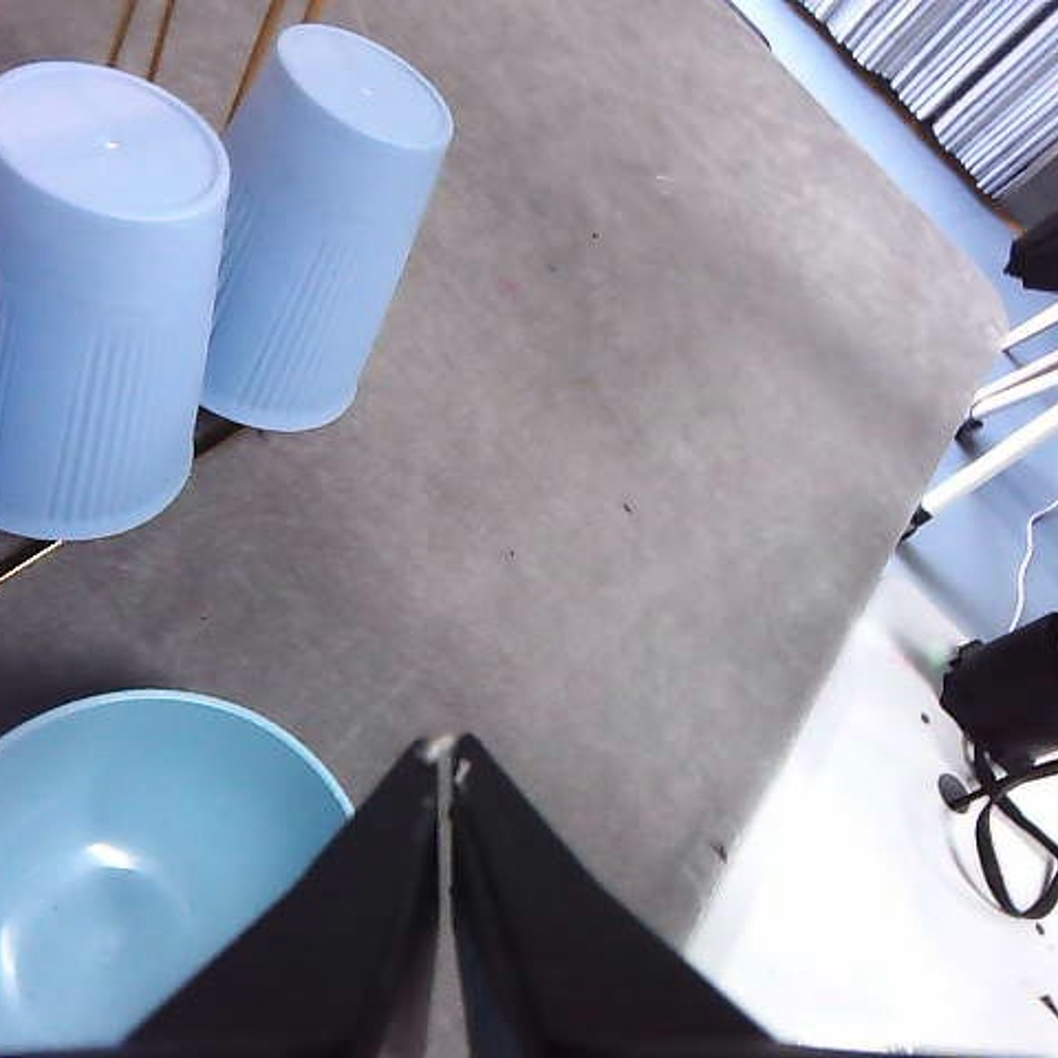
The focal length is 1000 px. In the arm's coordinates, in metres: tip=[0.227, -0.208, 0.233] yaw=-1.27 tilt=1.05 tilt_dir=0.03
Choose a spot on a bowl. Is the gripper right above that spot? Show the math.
Bowl: at (106, 847)
Going straight down, the gripper lands at: (133, 1055)
Error right in the image: about -0.019 m
Error up in the image: about 0.051 m
Image right, in the arm's axes = (cos(yaw), sin(yaw)) = (cos(-1.27), sin(-1.27)) = (0.296, -0.955)
Image up, in the arm's axes = (-sin(yaw), cos(yaw)) = (0.955, 0.296)
Move = error right * image right + error up * image up = -0.019 * (0.296, -0.955) + 0.051 * (0.955, 0.296) = (0.043, 0.033) m
New position = tip + move = (0.227, -0.208) + (0.043, 0.033) = (0.270, -0.175) m
Length of the move = sqrt(0.043^2 + 0.033^2) = 0.054 m
Lined up (within 0.02 m)? 0.054 >= 0.02, so no
